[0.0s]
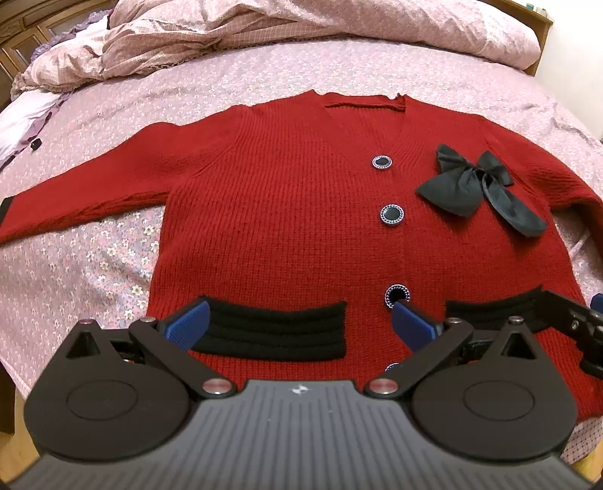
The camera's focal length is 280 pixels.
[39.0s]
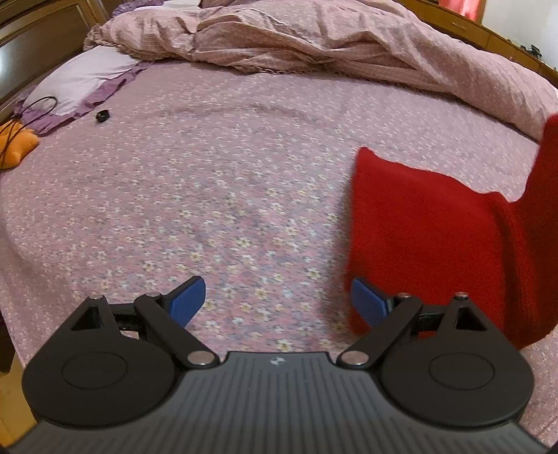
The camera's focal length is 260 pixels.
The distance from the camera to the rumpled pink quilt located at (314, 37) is 0.48 meters.
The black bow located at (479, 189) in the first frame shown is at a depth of 0.26 meters.
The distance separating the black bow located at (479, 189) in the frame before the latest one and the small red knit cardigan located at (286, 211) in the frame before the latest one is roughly 0.21 meters.
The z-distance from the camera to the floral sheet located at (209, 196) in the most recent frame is 0.28 meters.
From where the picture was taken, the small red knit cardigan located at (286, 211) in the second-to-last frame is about 0.25 meters away.
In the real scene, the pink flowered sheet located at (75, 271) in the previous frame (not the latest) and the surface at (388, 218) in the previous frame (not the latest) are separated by 0.32 meters, point to point.
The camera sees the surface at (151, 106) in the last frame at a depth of 0.42 meters.
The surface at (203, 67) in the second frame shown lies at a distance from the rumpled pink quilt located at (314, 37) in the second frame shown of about 0.28 meters.
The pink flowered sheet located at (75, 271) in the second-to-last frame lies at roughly 0.22 meters from the camera.
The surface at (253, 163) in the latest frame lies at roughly 0.32 meters from the camera.
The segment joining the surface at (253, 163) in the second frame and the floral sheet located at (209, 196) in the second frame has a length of 0.07 meters.
